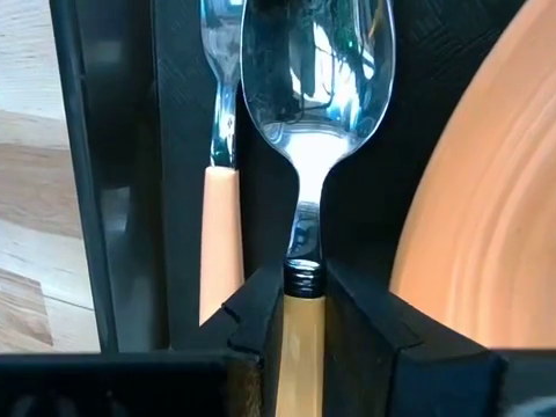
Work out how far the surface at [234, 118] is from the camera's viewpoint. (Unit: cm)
11.5 centimeters

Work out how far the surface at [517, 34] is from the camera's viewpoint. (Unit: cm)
6.4 centimeters

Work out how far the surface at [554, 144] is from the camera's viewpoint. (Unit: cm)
8.6 centimeters

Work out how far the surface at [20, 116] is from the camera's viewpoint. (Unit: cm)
15.9 centimeters

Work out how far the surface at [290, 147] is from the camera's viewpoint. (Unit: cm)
10.1 centimeters

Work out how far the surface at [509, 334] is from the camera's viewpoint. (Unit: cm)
10.8 centimeters

